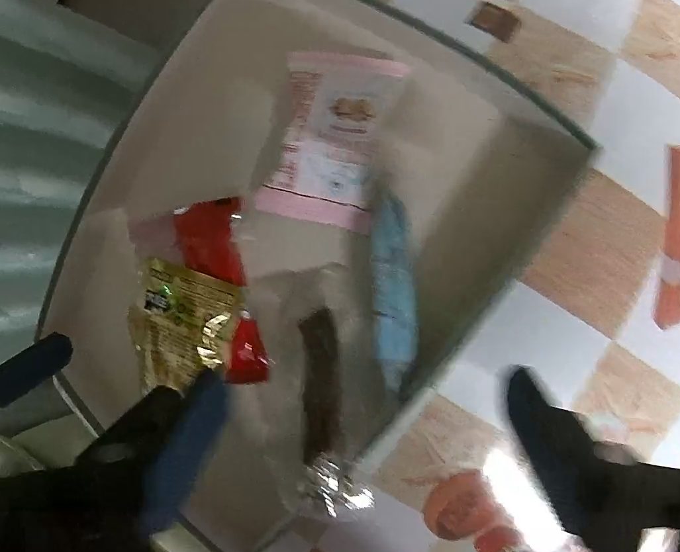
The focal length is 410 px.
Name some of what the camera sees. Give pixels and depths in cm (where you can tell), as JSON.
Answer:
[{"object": "tablecloth", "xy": [592, 26], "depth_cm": 13.8}, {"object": "brown bar", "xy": [323, 384]}]

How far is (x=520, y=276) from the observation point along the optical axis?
15.5cm

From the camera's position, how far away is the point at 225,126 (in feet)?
0.617

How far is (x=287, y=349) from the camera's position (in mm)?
185

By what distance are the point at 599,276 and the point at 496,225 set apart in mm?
50

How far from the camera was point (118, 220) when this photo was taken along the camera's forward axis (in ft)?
0.691

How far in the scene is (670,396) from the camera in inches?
5.27

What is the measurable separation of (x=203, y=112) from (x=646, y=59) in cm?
22.2

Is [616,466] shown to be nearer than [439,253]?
Yes

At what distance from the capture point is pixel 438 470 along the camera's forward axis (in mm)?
167

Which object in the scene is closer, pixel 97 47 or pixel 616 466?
pixel 616 466

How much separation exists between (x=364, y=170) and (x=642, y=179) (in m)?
0.123

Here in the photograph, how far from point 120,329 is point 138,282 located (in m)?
0.034

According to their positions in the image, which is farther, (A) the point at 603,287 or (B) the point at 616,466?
(A) the point at 603,287

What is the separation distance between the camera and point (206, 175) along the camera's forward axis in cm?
19.2

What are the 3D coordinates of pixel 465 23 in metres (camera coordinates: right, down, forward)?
(0.057, -0.116, 0.156)

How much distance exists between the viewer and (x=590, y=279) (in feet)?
0.479

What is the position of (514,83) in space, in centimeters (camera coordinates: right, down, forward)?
(6.9, -7.6, 13.9)
